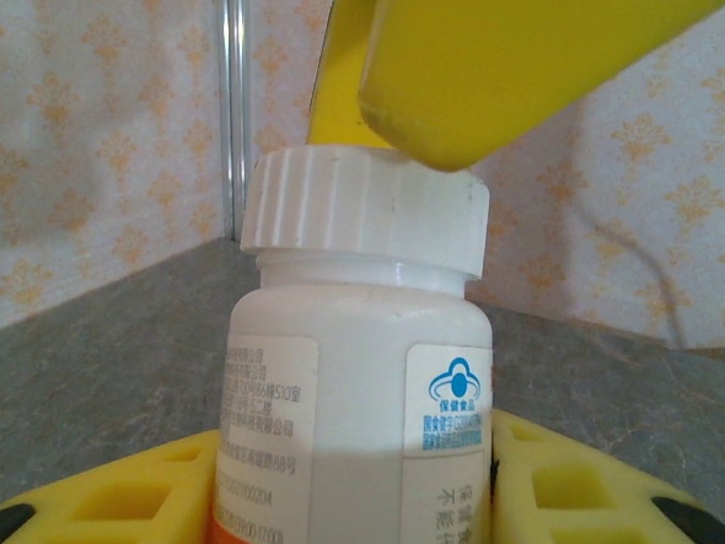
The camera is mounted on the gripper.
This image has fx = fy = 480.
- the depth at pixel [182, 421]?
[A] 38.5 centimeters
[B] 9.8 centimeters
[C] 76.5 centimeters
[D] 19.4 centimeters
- A
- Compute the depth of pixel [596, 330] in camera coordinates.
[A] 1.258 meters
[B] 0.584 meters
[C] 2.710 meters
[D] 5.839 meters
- B
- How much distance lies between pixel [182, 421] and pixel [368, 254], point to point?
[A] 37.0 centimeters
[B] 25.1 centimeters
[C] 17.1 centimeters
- A
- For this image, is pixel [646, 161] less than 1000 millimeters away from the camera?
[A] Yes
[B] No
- A
